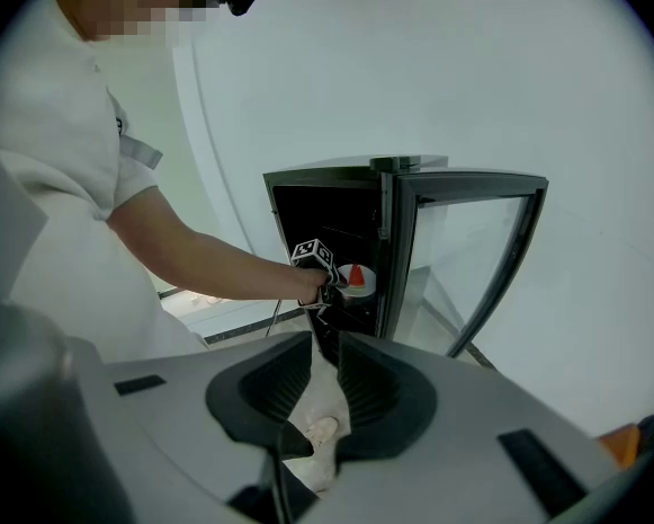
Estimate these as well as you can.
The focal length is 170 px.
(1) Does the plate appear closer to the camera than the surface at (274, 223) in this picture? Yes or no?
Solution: Yes
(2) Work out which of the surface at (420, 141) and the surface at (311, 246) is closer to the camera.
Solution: The surface at (311, 246)
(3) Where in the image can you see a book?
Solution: Not found
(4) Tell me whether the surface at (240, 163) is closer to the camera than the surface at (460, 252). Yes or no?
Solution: No
